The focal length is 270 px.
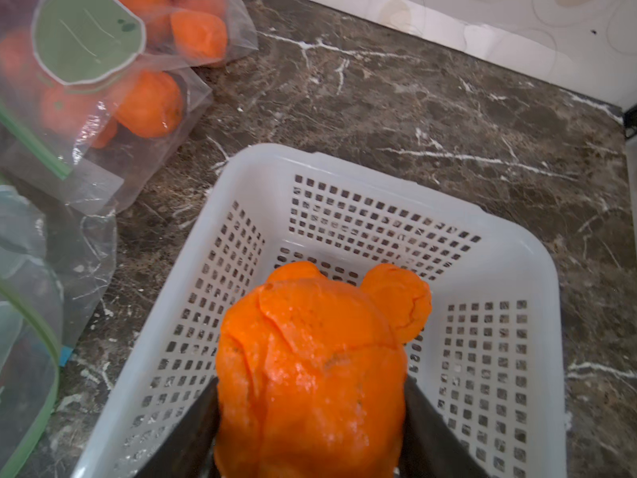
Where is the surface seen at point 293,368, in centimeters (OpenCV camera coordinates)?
(-0.7, 3.2, 7.1)

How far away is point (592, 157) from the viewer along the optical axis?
0.394m

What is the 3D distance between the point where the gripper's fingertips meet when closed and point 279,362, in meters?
0.031

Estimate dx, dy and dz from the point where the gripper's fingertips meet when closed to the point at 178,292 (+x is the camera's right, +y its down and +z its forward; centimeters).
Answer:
(-9.0, -1.7, 7.9)

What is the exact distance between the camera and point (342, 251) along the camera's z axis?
0.282 meters

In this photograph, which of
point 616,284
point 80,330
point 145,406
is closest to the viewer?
point 145,406

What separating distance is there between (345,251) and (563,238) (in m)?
0.286

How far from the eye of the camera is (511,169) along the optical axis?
371 millimetres

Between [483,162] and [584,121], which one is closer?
[483,162]

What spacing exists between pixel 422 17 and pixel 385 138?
25.5 centimetres

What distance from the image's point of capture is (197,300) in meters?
0.192

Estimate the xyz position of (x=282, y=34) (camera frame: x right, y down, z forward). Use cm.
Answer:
(-5.7, -29.6, 41.1)

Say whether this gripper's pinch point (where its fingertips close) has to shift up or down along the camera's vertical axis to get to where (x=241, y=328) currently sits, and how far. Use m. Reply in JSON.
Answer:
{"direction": "up", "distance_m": 0.025}

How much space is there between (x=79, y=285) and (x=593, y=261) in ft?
1.901

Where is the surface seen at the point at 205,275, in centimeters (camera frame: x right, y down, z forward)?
(-8.4, 2.5, 19.5)

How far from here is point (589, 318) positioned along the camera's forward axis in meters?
0.311

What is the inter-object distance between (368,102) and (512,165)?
214mm

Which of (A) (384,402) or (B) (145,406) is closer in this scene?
(A) (384,402)

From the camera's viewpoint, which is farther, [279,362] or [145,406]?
[145,406]

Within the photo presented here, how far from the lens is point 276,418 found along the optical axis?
0.069 meters

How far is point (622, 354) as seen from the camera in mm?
302

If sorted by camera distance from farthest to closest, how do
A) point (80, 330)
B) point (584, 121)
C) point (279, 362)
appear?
1. point (584, 121)
2. point (80, 330)
3. point (279, 362)

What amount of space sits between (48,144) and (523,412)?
1.459 ft

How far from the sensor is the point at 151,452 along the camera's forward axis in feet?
0.580

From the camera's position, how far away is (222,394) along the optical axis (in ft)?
0.251

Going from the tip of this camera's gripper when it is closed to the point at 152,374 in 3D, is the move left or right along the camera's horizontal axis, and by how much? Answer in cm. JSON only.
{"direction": "left", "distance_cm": 10.2}

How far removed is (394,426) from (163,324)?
151 mm
